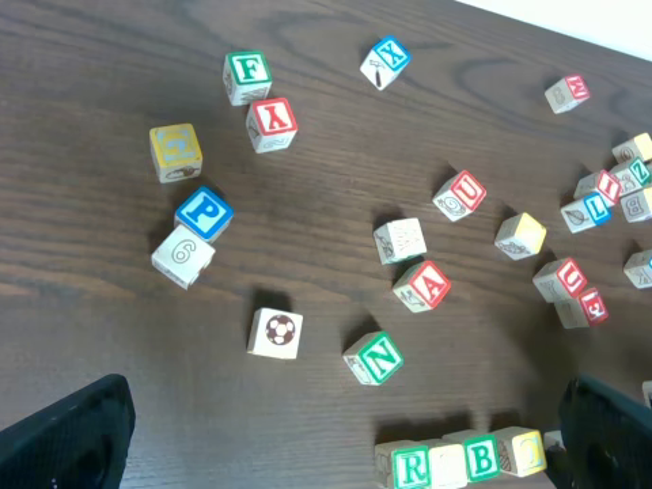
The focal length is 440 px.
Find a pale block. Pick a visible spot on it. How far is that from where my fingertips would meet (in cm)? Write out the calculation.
Where the fingertips would meet: at (338, 401), depth: about 9.5 cm
Pale block: at (277, 325), depth: about 30.5 cm
Forward = object depth - fingertip depth = 30.5 - 9.5 = 21.0 cm
Right of the fingertips: about -4.4 cm
Down from the fingertips: about 2.2 cm
Straight-line distance = sqrt(forward^2 + right^2 + down^2) = sqrt(21.0^2 + (-4.4)^2 + 2.2^2) = 21.6 cm
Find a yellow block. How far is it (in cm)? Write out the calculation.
Position in the image: (174, 144)
Edges: (152, 149), (197, 142)
Apparent size = sqrt((197 - 152)^2 + (149 - 142)^2) = 46 px
Real size: about 3.1 cm
Distance from the camera = focal length * real size / apparent size = 440 * 3.1 / 46 = 29.7 cm
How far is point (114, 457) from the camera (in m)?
0.091
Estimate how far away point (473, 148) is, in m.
0.455
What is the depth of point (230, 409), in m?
0.308
